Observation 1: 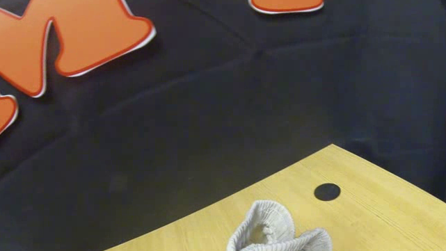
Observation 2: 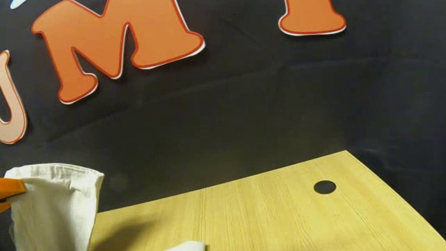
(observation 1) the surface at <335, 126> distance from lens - 525 millimeters
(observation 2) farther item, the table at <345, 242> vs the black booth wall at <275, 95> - the black booth wall
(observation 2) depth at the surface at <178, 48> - 439 millimeters
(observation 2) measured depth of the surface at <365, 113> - 542 millimeters
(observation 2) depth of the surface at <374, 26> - 415 millimeters
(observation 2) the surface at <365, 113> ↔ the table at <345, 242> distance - 412 millimeters
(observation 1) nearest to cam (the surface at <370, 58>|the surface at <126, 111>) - the surface at <126, 111>
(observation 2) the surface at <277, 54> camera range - 462 millimeters
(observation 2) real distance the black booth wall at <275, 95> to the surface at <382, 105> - 334 millimeters
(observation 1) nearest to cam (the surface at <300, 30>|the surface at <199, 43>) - the surface at <199, 43>
